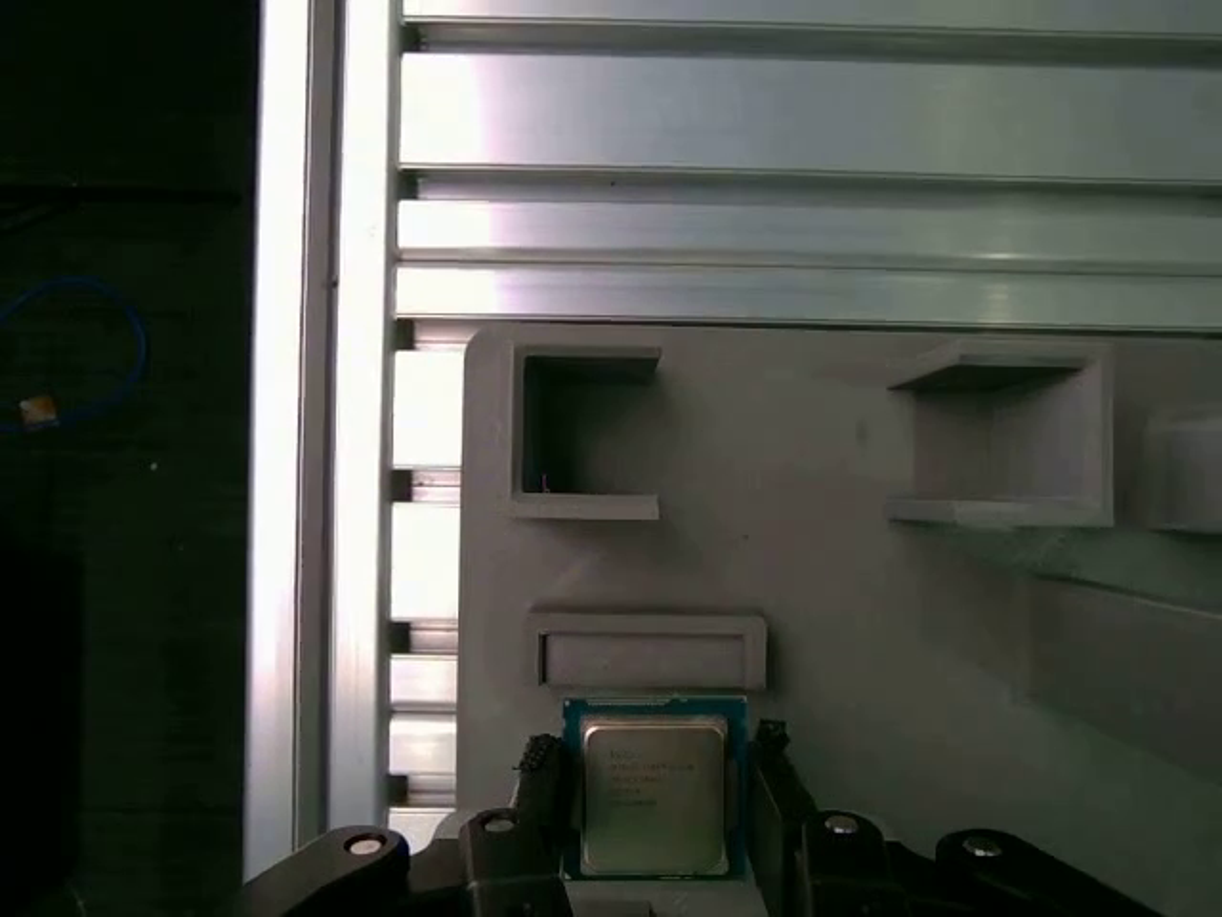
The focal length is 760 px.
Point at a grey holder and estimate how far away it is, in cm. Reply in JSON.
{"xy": [1012, 415], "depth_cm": 18.1}
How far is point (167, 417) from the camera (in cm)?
105.4
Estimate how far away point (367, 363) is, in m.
0.201
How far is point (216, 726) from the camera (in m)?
1.043
